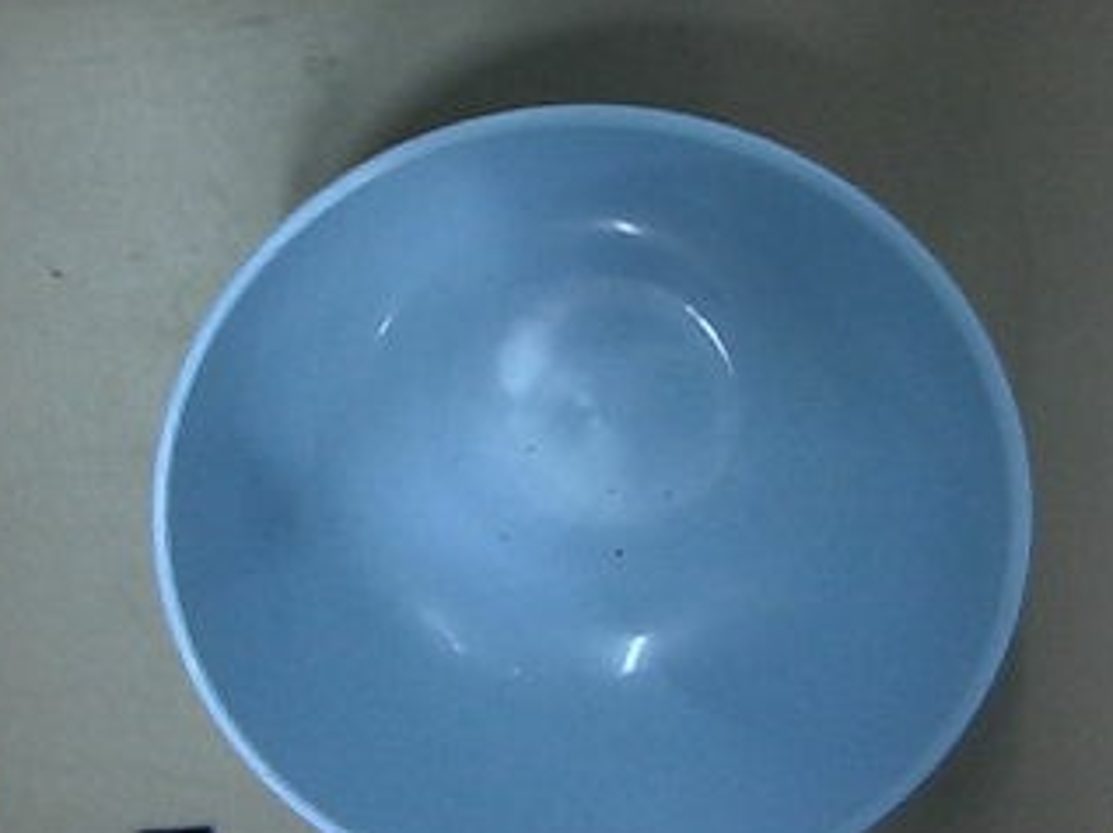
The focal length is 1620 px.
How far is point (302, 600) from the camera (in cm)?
28.1
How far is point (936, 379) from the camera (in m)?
0.257
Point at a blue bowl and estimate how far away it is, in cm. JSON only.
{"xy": [589, 502], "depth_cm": 30.6}
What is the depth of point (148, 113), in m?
0.288
